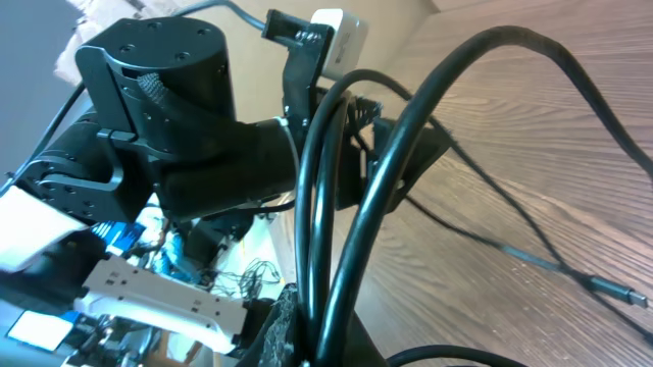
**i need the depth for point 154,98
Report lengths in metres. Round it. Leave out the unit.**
0.16

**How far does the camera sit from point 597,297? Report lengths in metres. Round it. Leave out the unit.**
0.31

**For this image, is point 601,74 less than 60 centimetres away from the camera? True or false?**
True

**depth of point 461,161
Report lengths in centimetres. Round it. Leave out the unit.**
54

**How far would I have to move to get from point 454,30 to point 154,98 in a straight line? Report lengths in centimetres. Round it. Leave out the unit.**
83

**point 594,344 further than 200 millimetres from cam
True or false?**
True

